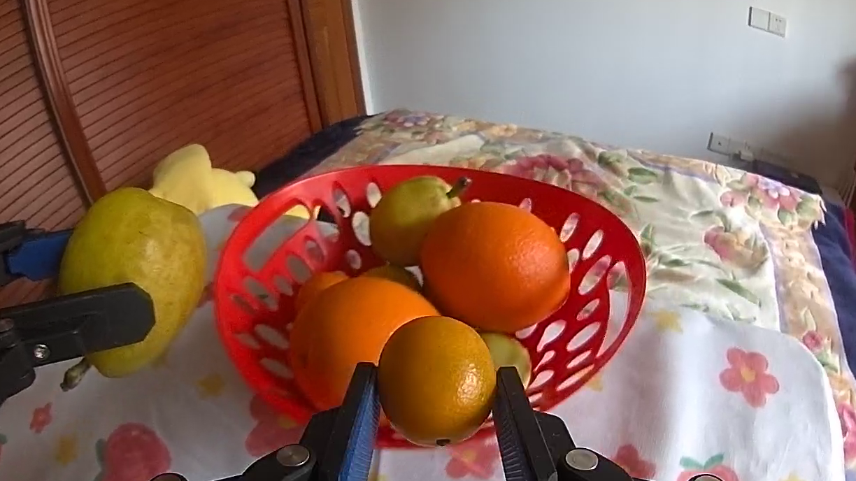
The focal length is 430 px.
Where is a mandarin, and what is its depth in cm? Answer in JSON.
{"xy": [436, 381], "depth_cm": 10.3}
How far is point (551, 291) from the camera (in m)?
0.24
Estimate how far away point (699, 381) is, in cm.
25.6
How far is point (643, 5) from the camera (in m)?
1.37
